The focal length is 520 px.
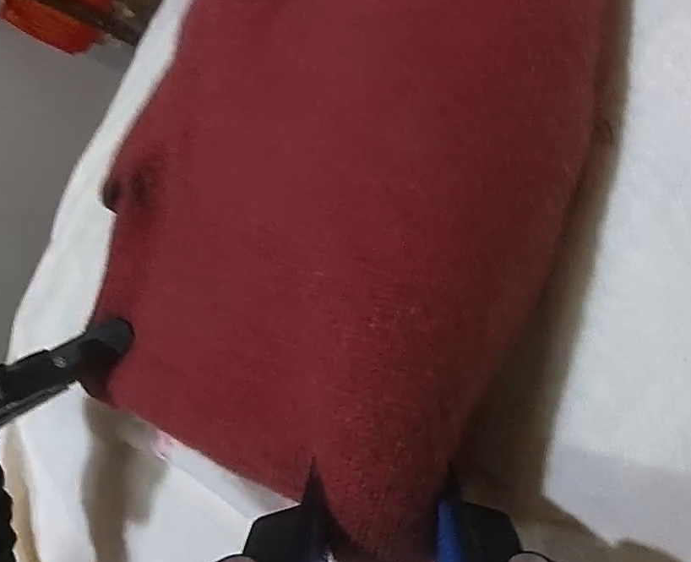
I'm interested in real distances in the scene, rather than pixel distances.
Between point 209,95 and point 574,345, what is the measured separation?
0.195 m

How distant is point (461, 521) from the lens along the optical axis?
87 mm

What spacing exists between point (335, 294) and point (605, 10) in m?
0.132

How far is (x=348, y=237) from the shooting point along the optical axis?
127mm

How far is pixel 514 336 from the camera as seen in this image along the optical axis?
0.123 metres

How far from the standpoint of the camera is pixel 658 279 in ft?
0.355

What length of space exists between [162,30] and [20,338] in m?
0.453

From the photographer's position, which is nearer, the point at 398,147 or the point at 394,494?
the point at 394,494

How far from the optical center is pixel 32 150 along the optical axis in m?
1.790

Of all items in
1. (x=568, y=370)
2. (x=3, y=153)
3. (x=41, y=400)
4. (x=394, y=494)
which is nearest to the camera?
(x=394, y=494)

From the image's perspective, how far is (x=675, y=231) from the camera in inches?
4.27

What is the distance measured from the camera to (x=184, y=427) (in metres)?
0.183

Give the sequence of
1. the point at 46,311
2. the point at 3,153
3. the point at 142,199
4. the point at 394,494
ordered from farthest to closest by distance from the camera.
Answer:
1. the point at 3,153
2. the point at 46,311
3. the point at 142,199
4. the point at 394,494

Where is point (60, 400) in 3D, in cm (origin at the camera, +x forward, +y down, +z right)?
(41.2, 10.0, -26.0)

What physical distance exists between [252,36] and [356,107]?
4.29 inches

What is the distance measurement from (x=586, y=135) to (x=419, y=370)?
0.079 meters

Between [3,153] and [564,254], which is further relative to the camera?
[3,153]

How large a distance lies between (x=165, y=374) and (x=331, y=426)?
11.9 centimetres

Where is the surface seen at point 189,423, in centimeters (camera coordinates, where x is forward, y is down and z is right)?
(18.1, 5.1, -5.8)

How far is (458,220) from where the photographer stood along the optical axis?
111mm

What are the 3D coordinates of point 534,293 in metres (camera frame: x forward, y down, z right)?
(0.122, 0.003, 0.046)

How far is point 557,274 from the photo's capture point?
0.420 feet

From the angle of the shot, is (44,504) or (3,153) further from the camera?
(3,153)
